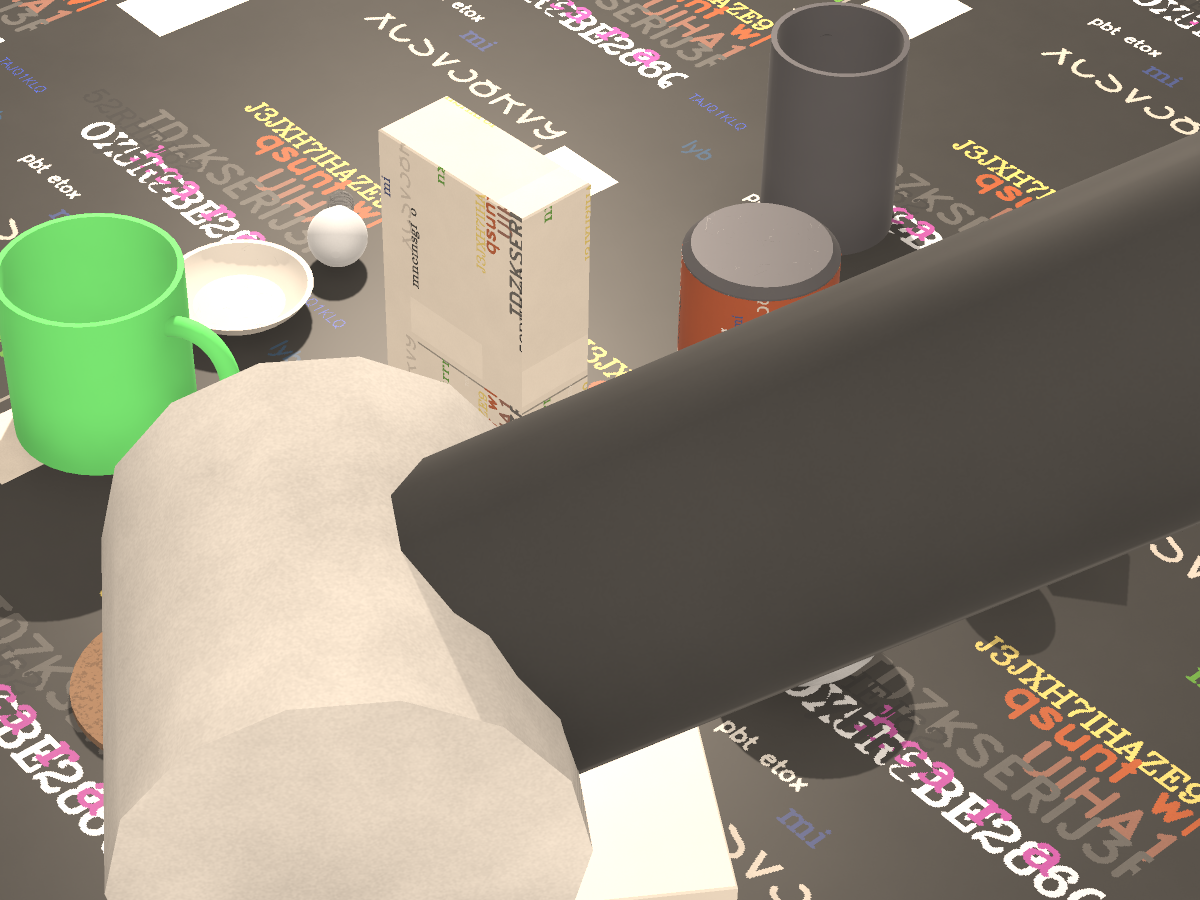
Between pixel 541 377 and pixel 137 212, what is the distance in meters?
0.338

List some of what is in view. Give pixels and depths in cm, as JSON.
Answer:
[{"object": "mug", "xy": [836, 118], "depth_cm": 142.0}, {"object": "bowl", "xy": [245, 285], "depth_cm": 144.1}]

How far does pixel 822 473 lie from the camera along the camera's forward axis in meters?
0.540

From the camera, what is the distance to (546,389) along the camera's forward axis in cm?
126.4

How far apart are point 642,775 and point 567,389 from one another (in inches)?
9.29

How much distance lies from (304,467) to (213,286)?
883 millimetres

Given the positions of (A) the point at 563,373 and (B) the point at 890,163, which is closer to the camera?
(A) the point at 563,373

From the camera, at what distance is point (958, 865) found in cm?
115.7

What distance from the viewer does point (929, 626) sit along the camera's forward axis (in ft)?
1.841

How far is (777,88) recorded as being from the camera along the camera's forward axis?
143.1cm

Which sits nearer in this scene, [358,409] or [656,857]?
[358,409]

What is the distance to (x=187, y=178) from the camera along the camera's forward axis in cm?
152.0

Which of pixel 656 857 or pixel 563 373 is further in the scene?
pixel 563 373

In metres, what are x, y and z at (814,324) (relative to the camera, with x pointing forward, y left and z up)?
(0.556, -0.043, 0.025)

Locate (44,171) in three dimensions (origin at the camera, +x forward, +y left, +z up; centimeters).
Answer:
(152.2, 30.2, 15.1)

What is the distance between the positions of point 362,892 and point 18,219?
39.02 inches

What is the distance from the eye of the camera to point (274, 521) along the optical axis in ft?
1.835

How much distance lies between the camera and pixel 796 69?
141.1cm
